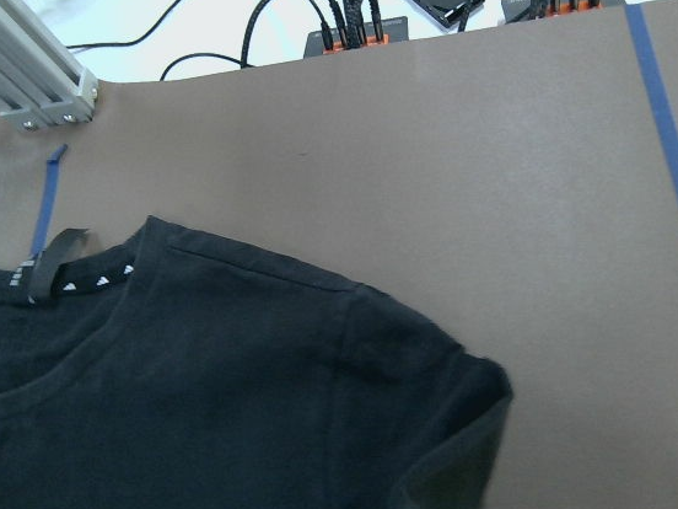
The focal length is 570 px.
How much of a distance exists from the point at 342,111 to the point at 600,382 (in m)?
0.22

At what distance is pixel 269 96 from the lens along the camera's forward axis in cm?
39.1

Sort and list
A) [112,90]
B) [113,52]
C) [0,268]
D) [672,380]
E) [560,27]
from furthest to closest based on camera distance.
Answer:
[113,52]
[112,90]
[0,268]
[560,27]
[672,380]

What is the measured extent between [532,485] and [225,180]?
0.25m

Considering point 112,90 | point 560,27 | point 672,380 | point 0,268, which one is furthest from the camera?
point 112,90

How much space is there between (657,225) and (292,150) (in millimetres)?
218

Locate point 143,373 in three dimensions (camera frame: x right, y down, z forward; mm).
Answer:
(-113, 68, 330)

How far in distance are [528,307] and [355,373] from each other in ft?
0.32

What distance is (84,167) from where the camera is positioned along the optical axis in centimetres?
40.3

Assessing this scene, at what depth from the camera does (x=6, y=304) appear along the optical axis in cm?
36.8

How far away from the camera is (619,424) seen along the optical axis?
26.9cm

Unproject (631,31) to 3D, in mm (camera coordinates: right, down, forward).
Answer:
(183, -139, 349)

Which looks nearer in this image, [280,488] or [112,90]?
[280,488]

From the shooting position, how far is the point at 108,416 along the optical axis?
0.32 m

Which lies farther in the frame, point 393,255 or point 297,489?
point 393,255

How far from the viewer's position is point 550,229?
0.31m

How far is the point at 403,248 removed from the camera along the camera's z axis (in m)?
0.33

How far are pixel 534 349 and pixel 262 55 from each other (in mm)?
393

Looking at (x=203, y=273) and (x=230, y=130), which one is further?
(x=230, y=130)

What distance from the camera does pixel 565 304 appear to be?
11.66 inches

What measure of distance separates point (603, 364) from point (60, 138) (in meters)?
0.39

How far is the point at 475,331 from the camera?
11.90 inches

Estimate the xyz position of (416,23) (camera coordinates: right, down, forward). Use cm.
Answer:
(7.1, -21.1, 51.4)
